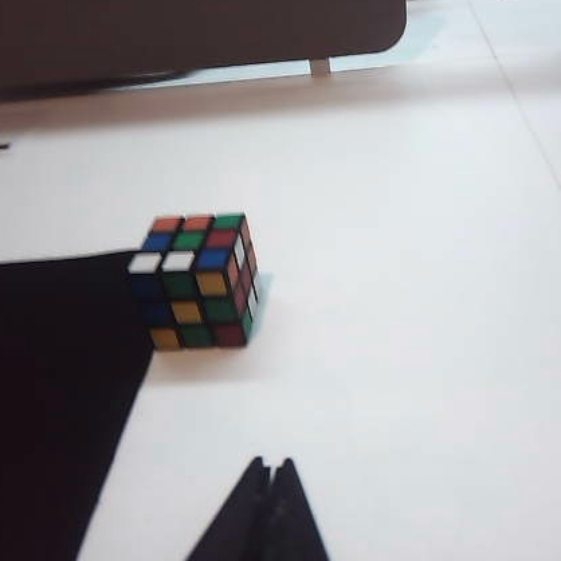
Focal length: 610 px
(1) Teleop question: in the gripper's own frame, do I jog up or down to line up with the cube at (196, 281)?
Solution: down
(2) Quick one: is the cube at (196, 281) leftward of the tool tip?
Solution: yes
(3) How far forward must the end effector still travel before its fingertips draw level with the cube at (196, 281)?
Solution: ~20.9 centimetres
